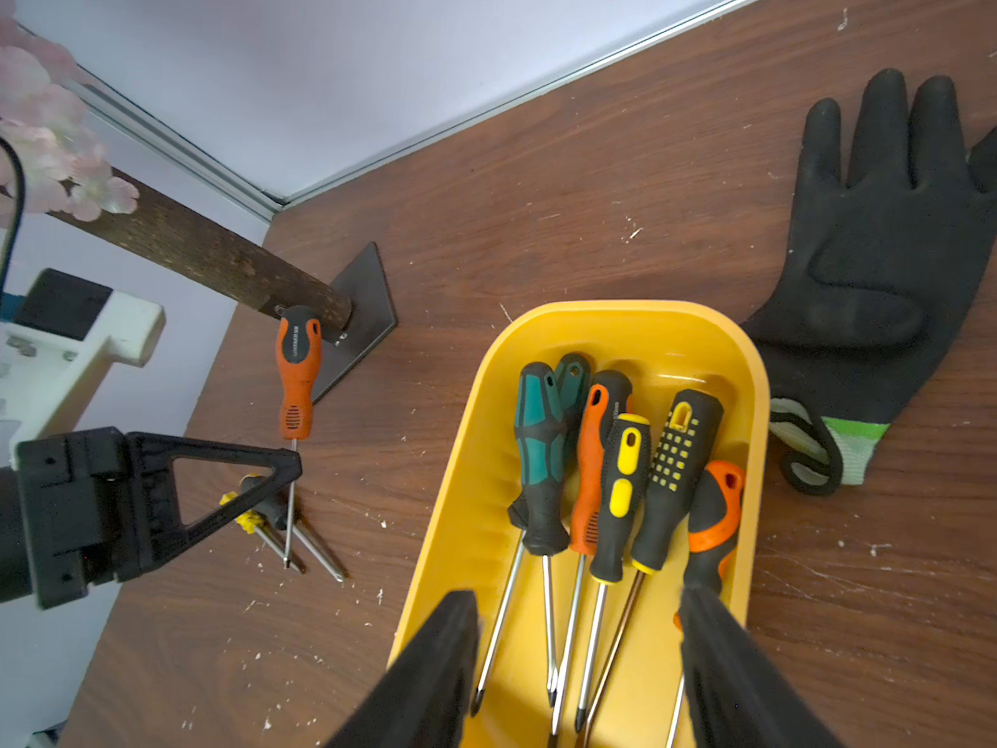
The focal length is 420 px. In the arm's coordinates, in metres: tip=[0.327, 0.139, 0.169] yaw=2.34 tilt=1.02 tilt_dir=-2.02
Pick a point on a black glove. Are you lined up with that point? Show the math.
Black glove: at (882, 258)
Where the gripper would land if lowered vertically: (717, 611)
Gap right in the picture ≈ 0.111 m
Gap up in the picture ≈ 0.156 m
Picture right, in the arm's axes = (cos(yaw), sin(yaw)) = (cos(2.34), sin(2.34)) = (-0.696, 0.718)
Picture up, in the arm's axes = (-sin(yaw), cos(yaw)) = (-0.718, -0.696)
Move = gap right × picture right + gap up × picture up = 0.111 × (-0.696, 0.718) + 0.156 × (-0.718, -0.696) = (-0.189, -0.029) m
New position = tip + move = (0.327, 0.139) + (-0.189, -0.029) = (0.138, 0.110) m
Length of the move = √((-0.189)² + (-0.029)²) = 0.191 m
Lined up (within 0.02 m)? 0.191 ≥ 0.02, so no
